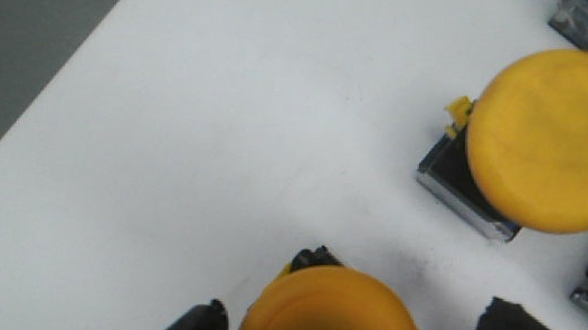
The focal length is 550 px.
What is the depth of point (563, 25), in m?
0.182
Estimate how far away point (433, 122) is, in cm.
18.7
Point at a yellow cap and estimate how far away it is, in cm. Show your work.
Pixel: (562, 138)
Edges: (561, 50), (561, 232)
Span in pixels = 232 − 50 = 182 px
True span ≈ 3.7 cm
Distance = focal length × true span / span in pixels = 550 × 3.7 / 182 = 11.2 cm
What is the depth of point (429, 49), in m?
0.188
